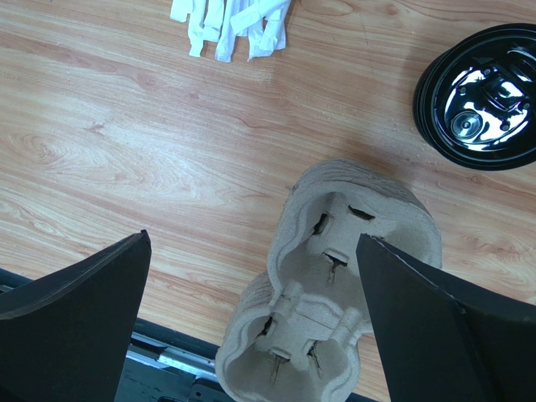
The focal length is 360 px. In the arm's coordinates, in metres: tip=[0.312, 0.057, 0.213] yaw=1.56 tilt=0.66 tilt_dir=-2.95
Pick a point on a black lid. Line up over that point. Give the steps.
Black lid: pixel (500, 102)
Spot straight below the gripper: (288, 169)
Offset right in the picture ~ 0.144 m
Offset up in the picture ~ 0.058 m
Picture right, in the arm's axes = (cos(yaw), sin(yaw)) = (cos(1.56), sin(1.56)) = (0.011, 1.000)
Picture up, in the arm's axes = (-sin(yaw), cos(yaw)) = (-1.000, 0.011)
Move = offset right * picture right + offset up * picture up = 0.144 * (0.011, 1.000) + 0.058 * (-1.000, 0.011) = (-0.056, 0.145) m
New position = tip + move = (0.312, 0.057) + (-0.056, 0.145) = (0.256, 0.202) m
Distance to move = sqrt((-0.056)**2 + 0.145**2) = 0.155 m
Lined up to begin with (within 0.02 m)? 0.155 >= 0.02, so no
